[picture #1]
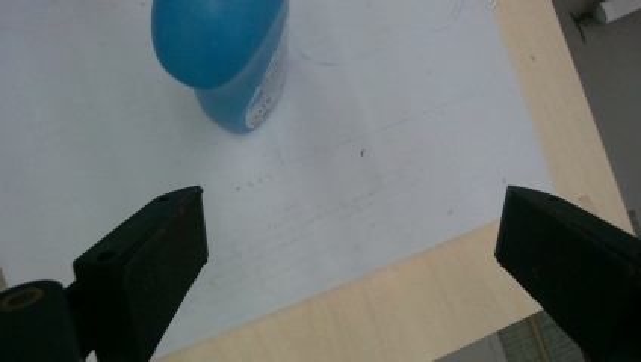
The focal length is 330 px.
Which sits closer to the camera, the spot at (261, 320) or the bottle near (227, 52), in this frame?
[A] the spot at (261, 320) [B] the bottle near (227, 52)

[B] the bottle near (227, 52)

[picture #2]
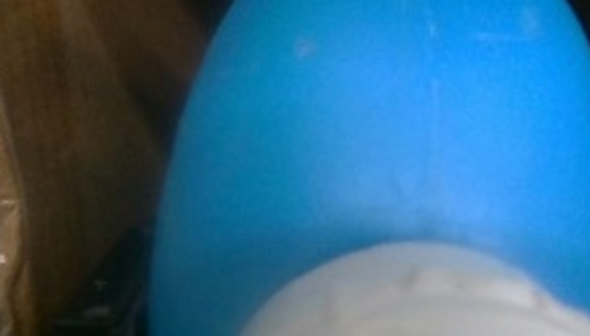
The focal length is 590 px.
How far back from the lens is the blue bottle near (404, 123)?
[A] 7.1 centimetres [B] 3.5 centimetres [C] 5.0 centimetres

[A] 7.1 centimetres

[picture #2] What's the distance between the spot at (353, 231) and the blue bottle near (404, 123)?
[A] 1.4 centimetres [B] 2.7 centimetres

[A] 1.4 centimetres

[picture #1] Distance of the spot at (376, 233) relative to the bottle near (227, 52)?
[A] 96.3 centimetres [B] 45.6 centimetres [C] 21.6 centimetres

[C] 21.6 centimetres

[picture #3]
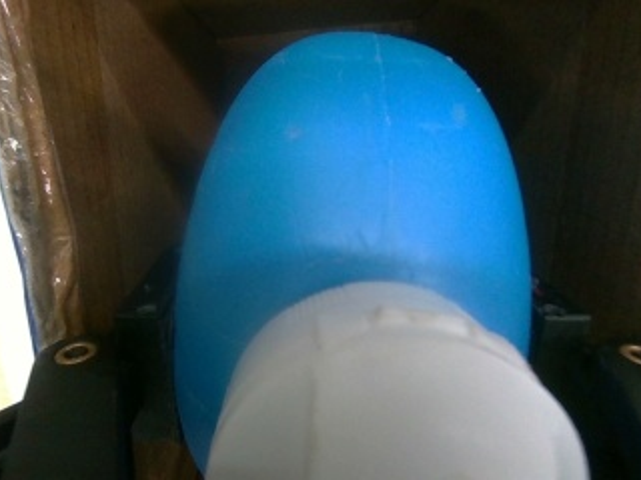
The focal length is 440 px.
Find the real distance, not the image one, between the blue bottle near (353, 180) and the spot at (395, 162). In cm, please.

0.8 centimetres

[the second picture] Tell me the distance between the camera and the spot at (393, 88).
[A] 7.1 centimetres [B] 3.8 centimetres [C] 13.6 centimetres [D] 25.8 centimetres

[A] 7.1 centimetres

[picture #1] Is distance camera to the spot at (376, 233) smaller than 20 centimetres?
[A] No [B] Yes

[A] No

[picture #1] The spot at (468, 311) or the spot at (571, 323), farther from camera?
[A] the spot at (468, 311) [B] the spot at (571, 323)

[A] the spot at (468, 311)

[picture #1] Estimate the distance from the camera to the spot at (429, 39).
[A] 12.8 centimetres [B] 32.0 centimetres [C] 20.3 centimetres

[B] 32.0 centimetres

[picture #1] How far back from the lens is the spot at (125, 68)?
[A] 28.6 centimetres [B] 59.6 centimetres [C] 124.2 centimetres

[A] 28.6 centimetres

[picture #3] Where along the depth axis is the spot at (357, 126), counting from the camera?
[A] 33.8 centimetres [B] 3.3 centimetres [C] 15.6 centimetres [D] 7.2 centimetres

[D] 7.2 centimetres

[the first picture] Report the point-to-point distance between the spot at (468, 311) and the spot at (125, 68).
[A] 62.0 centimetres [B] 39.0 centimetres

[B] 39.0 centimetres

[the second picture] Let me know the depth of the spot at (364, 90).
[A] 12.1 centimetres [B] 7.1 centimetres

[B] 7.1 centimetres

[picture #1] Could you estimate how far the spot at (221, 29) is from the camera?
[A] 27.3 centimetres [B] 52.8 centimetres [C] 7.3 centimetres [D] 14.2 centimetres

[D] 14.2 centimetres

